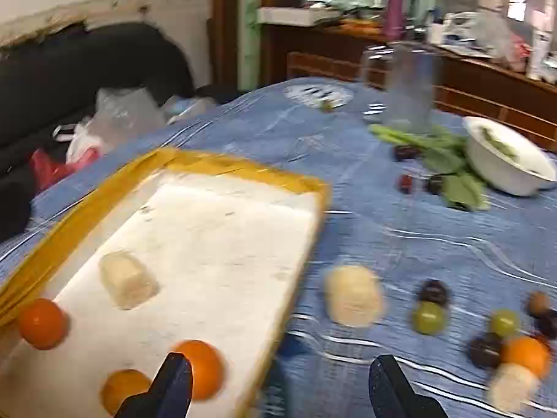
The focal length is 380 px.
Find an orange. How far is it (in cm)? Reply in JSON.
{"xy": [204, 358], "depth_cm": 20.8}
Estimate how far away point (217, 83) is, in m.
1.57
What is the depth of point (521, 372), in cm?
20.0
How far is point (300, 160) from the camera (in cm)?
44.7
